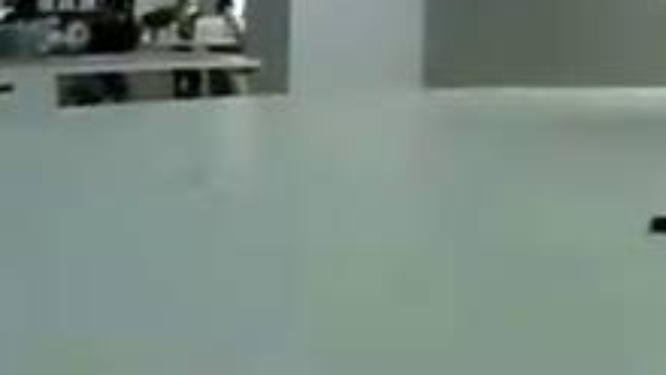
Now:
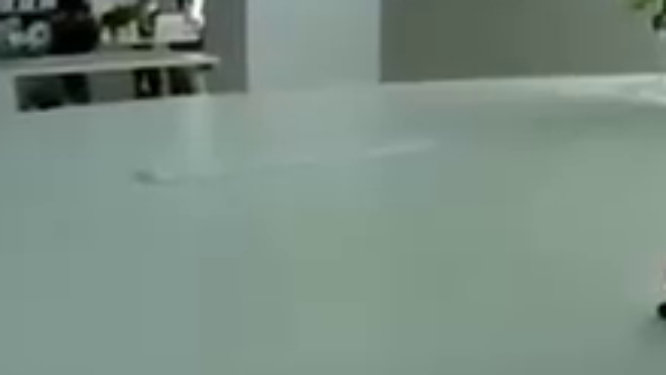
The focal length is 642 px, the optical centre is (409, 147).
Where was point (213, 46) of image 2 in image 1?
[255, 49]
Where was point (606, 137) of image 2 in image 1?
[659, 147]
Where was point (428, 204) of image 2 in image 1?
[491, 207]
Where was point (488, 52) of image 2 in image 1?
[530, 62]
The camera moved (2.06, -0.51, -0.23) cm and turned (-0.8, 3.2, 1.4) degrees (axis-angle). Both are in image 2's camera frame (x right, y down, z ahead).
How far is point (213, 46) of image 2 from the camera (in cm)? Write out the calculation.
In image 1: (255, 49)
Lens distortion: too large to triangulate
Depth by eye ≈ 377.1 cm
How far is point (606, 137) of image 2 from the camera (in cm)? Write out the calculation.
In image 1: (659, 147)
Lens distortion: too large to triangulate
Depth by eye ≈ 72.9 cm
